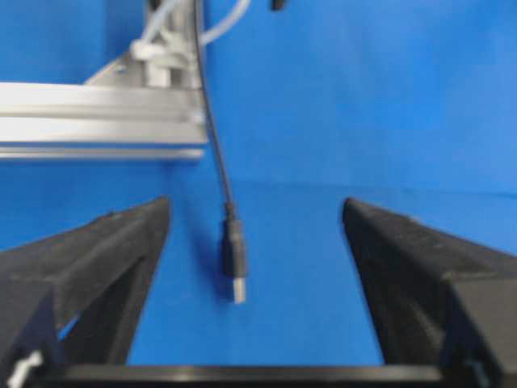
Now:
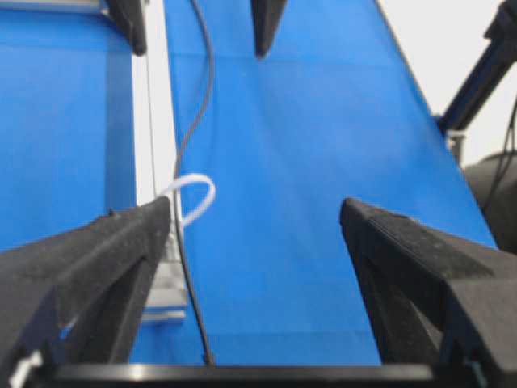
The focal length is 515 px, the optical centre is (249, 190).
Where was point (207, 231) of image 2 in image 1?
[233, 52]
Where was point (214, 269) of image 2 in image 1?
[240, 100]
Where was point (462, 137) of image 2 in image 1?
out of view
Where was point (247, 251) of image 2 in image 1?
[282, 82]
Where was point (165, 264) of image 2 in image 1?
[180, 89]
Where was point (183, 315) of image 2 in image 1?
[201, 154]
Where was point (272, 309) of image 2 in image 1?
[307, 154]
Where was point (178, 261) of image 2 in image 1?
[197, 86]
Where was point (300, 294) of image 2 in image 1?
[342, 139]
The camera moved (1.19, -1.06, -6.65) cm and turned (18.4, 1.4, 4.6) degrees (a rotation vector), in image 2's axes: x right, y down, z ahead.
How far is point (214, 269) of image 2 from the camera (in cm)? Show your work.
In image 1: (240, 100)
Lens distortion: small
Without the rotation = (240, 100) rotated by (-18.4, -1.4, -4.6) degrees = (227, 268)
Disparity in x = 227 - 214 = 13 px
Pixels from centre = 227 - 249 = -22 px
Depth = (focal length · move right - pixels from centre · move ahead) / disparity = (515 · 1.19 - (-22) · (-6.65)) / 13 = (612.85 - 146.3) / 13 = 466.55 / 13 = 35.9 cm
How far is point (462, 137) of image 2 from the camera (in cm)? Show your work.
In image 1: out of view, so can't triangulate
Estimated depth ≈ 52.4 cm
